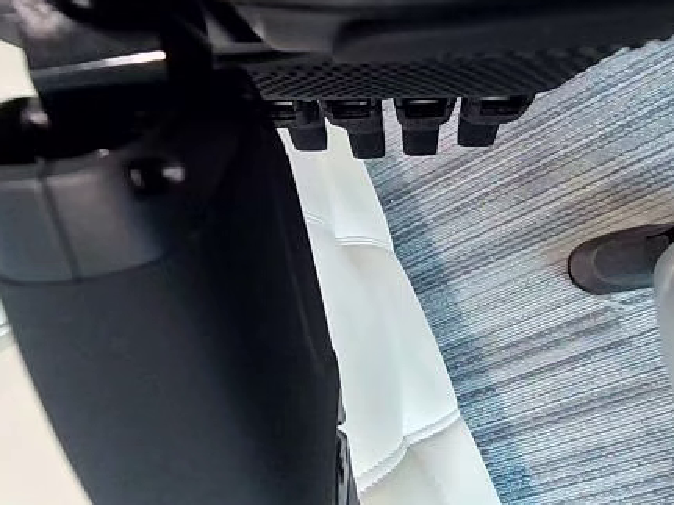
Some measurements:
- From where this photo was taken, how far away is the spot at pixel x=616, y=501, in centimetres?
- 54.2 cm
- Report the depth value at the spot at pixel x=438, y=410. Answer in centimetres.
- 44.9 cm
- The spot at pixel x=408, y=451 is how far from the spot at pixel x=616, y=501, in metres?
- 0.344 m
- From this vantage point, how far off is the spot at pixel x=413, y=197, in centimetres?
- 64.6 cm
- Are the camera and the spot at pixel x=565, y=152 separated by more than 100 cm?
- No
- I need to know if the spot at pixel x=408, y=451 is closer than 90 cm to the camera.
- Yes
